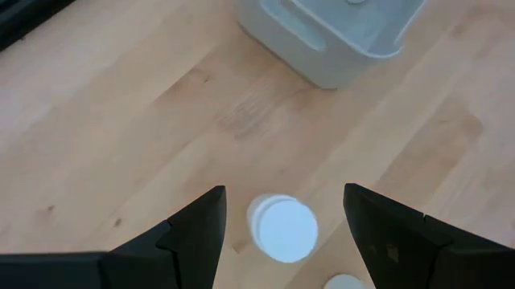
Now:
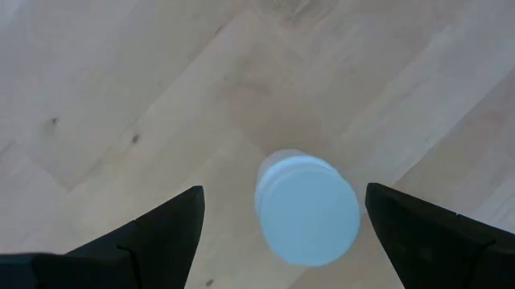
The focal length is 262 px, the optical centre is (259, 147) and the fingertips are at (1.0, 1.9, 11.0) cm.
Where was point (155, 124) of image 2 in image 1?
[135, 211]
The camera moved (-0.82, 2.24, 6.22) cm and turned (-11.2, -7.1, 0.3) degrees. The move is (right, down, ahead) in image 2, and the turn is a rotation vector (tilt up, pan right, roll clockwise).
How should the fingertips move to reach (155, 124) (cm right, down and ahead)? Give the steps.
Match in image 1: (135, 211)
Lens distortion: small
Without the rotation = (135, 211) rotated by (11.2, 7.1, -0.3) degrees = (176, 157)
Disparity in y = 157 - 124 = 33 px
Pixels from centre = 157 - 147 = 10 px
Depth = (focal length * move down - pixels from centre * move ahead) / disparity = (262 * 2.24 - 10 * 6.22) / 33 = (586.88 - 62.2) / 33 = 524.68 / 33 = 15.9 cm
Right of the camera = (x - centre x) * depth / focal length = (155 - 259) * 15.9 / 262 = -6.3 cm
Down from the camera = (y - centre y) * depth / focal length = (124 - 147) * 15.9 / 262 = -1.4 cm
Offset = (right, down, depth) - fingertips = (-6.3, -1.4, 15.9) - (1.0, 1.9, 11.0) = (-7.3, -3.3, 4.9) cm
Between the fingers? no
